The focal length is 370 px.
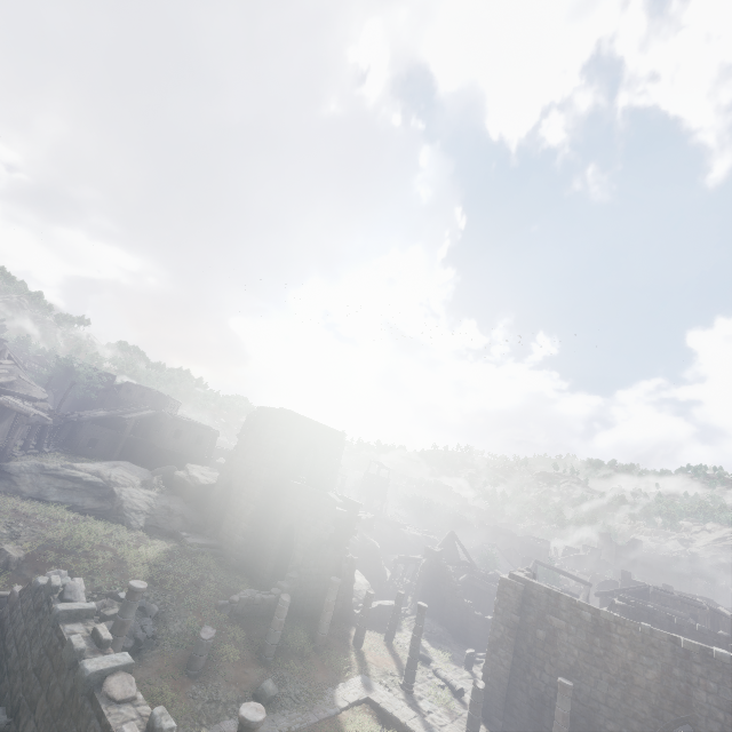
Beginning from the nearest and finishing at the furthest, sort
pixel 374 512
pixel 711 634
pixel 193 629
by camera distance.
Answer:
pixel 193 629, pixel 711 634, pixel 374 512

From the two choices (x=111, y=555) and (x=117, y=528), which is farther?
(x=117, y=528)

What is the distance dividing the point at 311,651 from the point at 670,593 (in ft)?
147

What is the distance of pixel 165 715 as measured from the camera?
600 cm

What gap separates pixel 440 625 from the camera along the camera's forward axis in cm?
2894

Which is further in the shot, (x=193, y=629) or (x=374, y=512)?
(x=374, y=512)

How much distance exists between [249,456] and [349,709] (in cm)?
1588

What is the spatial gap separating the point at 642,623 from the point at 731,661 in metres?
2.88

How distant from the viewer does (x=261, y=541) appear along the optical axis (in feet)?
79.0

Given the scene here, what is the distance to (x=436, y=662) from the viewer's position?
2323cm

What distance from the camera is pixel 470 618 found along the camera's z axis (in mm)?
29109

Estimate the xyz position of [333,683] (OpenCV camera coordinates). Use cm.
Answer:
(-151, 1467, 1692)

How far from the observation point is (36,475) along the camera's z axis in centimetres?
2220

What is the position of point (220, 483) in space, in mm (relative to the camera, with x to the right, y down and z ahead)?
(-11144, 8959, 27969)

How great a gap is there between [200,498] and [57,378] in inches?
2281

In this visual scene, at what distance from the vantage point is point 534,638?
18.6m

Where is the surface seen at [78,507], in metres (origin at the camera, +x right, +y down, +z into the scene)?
(-17.40, 8.54, 22.14)

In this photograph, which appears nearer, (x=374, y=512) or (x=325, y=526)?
(x=325, y=526)

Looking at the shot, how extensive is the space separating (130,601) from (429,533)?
54991mm

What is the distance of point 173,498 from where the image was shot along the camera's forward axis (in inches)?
1067

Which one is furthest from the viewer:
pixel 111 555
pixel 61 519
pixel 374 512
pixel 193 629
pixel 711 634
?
pixel 374 512

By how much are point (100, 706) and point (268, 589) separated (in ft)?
56.5

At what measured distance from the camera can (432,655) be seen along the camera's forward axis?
24188 millimetres
